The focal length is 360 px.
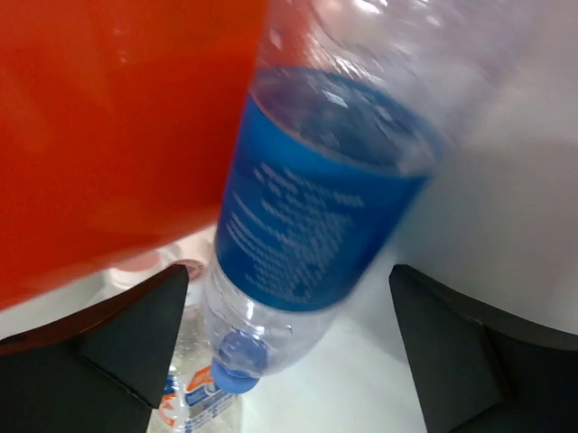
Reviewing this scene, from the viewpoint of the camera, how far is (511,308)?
117 mm

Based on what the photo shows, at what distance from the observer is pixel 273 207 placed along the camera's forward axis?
0.325ft

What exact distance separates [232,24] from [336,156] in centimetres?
6.9

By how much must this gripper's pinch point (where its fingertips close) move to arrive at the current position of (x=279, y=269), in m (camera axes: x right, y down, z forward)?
(-0.002, -0.007, -0.040)

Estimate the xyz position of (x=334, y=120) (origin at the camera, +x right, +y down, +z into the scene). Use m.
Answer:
(0.010, -0.026, 0.091)

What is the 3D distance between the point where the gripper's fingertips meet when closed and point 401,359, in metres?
0.065

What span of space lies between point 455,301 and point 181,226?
0.342ft

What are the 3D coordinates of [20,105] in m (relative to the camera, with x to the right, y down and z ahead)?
(-0.070, -0.029, 0.089)

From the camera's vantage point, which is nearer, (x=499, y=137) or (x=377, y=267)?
(x=499, y=137)

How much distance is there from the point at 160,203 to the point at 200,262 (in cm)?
13.7

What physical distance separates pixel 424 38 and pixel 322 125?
0.048 m

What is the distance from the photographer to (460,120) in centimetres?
11.1

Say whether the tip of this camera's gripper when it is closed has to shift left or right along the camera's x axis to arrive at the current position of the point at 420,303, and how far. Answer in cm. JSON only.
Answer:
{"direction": "right", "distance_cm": 4.3}

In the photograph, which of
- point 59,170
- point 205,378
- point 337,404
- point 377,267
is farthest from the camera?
point 205,378

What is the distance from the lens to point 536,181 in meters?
0.102

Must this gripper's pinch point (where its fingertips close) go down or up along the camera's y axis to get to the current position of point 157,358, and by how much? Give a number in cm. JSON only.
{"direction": "down", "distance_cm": 2.2}

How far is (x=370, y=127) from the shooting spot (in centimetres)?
9.1

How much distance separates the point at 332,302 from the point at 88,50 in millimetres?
104

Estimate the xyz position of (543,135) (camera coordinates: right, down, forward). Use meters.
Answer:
(0.069, -0.024, 0.098)

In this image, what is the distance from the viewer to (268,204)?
0.326 ft

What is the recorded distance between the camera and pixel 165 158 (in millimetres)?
125

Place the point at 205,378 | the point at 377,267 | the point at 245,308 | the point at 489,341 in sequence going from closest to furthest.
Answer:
1. the point at 489,341
2. the point at 245,308
3. the point at 377,267
4. the point at 205,378

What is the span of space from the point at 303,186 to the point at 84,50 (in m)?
0.069

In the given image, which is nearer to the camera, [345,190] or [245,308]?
[345,190]

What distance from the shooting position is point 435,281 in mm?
115

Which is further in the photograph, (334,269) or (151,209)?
(151,209)

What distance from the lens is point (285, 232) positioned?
101 millimetres
